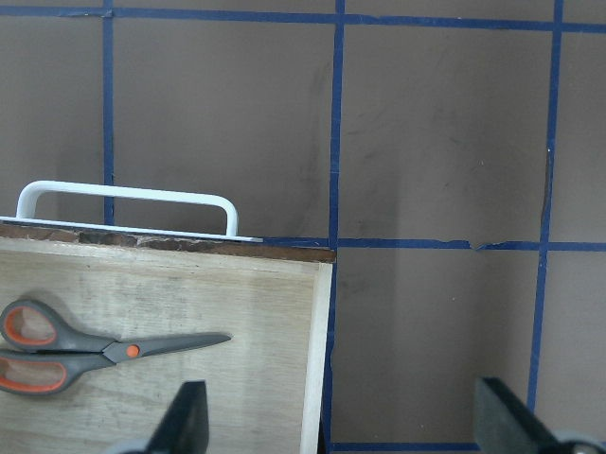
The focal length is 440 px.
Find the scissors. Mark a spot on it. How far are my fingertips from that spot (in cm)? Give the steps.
Where the fingertips would meet: pixel (337, 388), depth ≈ 16.0 cm
Scissors: pixel (60, 354), depth ≈ 35.9 cm
Forward = object depth − fingertip depth = 35.9 − 16.0 = 19.9 cm
Right of the fingertips ≈ -21.5 cm
Down from the fingertips ≈ 4.7 cm
Distance = √(forward² + right² + down²) = √(19.9² + (-21.5)² + 4.7²) = 29.7 cm
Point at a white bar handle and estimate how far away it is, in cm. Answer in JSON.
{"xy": [34, 189], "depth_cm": 33.2}
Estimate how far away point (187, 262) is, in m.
0.357
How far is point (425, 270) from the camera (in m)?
0.491
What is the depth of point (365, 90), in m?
0.471
